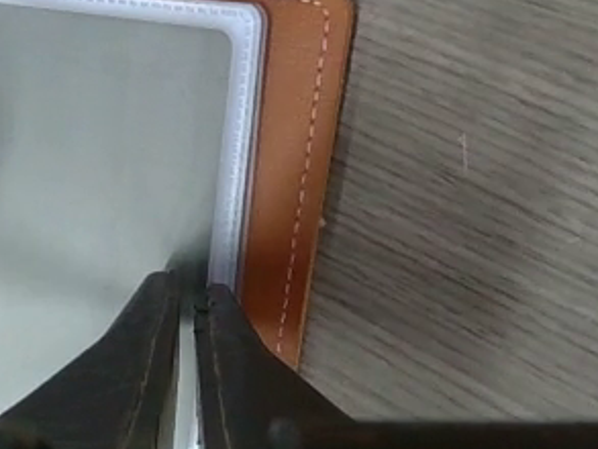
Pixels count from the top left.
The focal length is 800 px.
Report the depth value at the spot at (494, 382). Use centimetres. 14.2 centimetres
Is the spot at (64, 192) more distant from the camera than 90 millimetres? yes
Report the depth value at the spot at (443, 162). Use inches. 5.4 inches
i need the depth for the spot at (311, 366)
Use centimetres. 15.2 centimetres
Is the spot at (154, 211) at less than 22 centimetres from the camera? yes
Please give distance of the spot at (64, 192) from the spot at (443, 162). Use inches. 2.8 inches
